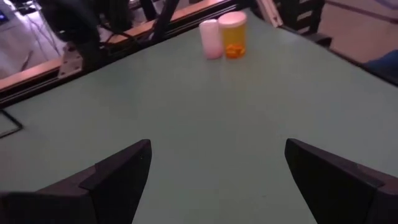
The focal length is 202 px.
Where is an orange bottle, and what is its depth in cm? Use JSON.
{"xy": [233, 35], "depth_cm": 33.0}
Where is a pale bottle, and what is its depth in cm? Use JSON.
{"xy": [210, 39], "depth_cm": 34.9}
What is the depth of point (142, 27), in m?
0.509
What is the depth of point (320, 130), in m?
0.229
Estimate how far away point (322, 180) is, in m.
0.079
